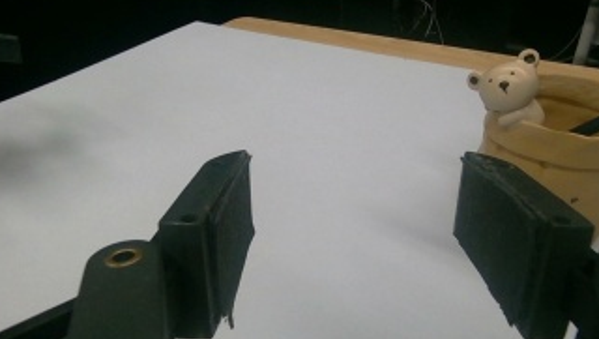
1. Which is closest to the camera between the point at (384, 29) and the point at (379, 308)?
The point at (379, 308).
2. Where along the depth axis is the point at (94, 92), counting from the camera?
20.1 inches.
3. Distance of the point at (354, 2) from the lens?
60.2 inches.
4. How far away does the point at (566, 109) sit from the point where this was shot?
9.4 inches.
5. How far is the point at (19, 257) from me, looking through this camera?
11.6 inches.
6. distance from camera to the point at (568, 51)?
64.3 inches.
